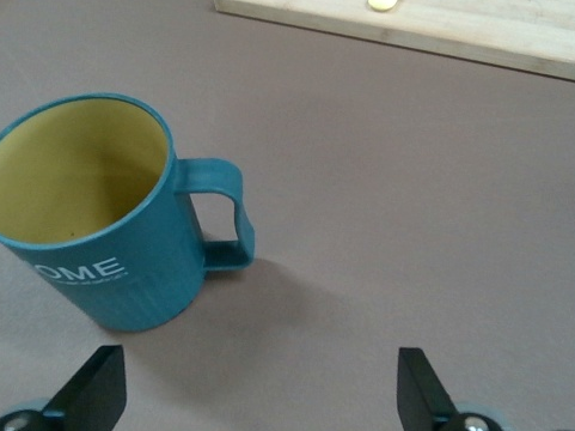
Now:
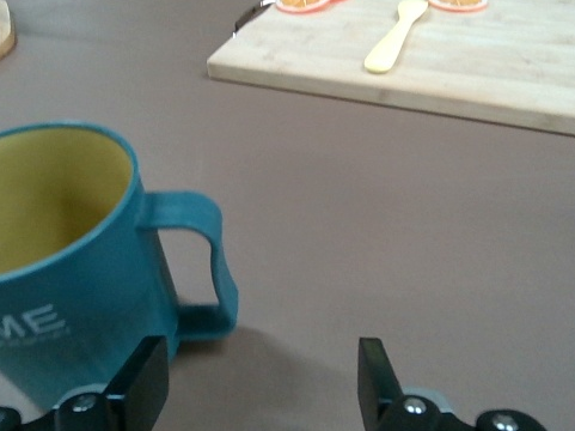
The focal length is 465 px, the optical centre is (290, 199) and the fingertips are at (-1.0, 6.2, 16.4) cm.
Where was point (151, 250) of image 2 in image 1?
[185, 208]
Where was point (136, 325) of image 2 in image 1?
[174, 264]
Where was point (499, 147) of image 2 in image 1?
[491, 90]
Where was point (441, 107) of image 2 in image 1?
[441, 47]
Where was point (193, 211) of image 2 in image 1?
[219, 177]
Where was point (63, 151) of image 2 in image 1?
[103, 119]
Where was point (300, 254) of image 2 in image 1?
[307, 193]
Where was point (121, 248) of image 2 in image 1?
[163, 211]
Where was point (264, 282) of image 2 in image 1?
[275, 219]
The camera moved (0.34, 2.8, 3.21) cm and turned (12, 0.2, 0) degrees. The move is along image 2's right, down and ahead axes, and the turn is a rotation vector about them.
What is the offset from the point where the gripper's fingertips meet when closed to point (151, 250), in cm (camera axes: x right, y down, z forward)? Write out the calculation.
In image 1: (185, 208)
Lens distortion: small
With the camera's turn undone = (185, 208) rotated by (-12, -0.2, 0) degrees = (180, 307)
Parallax in y = 307 - 250 = 57 px
Pixels from centre = 307 - 199 = 108 px
Depth = (focal length * move down - pixels from centre * move ahead) / parallax = (465 * 2.8 - 108 * 3.21) / 57 = (1302 - 346.68) / 57 = 955.32 / 57 = 16.8 cm
Right of the camera = (x - centre x) * depth / focal length = (151 - 290) * 16.8 / 465 = -5.0 cm
Down from the camera = (y - centre y) * depth / focal length = (250 - 199) * 16.8 / 465 = 1.8 cm
Offset = (right, down, depth) - fingertips = (-5.0, 1.8, 16.8) - (-1.0, 6.2, 16.4) = (-4.0, -4.4, 0.4) cm
Would the fingertips close on that exact spot? no
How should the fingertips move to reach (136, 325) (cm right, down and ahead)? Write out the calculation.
In image 1: (174, 264)
Lens distortion: small
With the camera's turn undone = (174, 264) rotated by (-12, -0.2, 0) degrees = (166, 368)
Parallax in y = 368 - 325 = 43 px
Pixels from centre = 368 - 199 = 169 px
Depth = (focal length * move down - pixels from centre * move ahead) / parallax = (465 * 2.8 - 169 * 3.21) / 43 = (1302 - 542.49) / 43 = 759.51 / 43 = 17.7 cm
Right of the camera = (x - centre x) * depth / focal length = (136 - 290) * 17.7 / 465 = -5.9 cm
Down from the camera = (y - centre y) * depth / focal length = (325 - 199) * 17.7 / 465 = 4.8 cm
Offset = (right, down, depth) - fingertips = (-5.9, 4.8, 17.7) - (-1.0, 6.2, 16.4) = (-4.9, -1.4, 1.3) cm
Would the fingertips close on that exact spot? maybe
